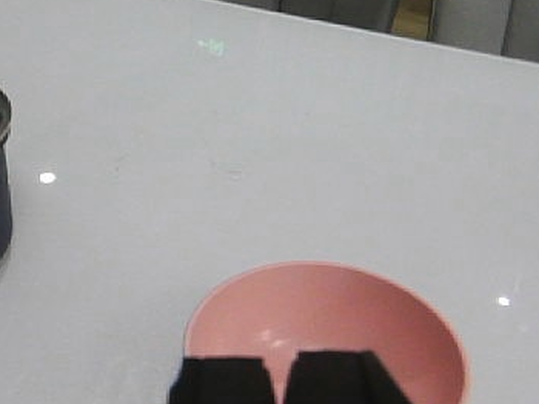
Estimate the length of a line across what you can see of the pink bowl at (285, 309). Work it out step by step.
Real size ≈ 13.1 cm
Opposite edges: (193, 316), (464, 358)
Apparent size = √((464 − 193)² + (358 − 316)²) = 274 px
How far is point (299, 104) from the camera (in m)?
0.72
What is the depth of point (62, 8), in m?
0.90
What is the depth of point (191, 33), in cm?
85.9
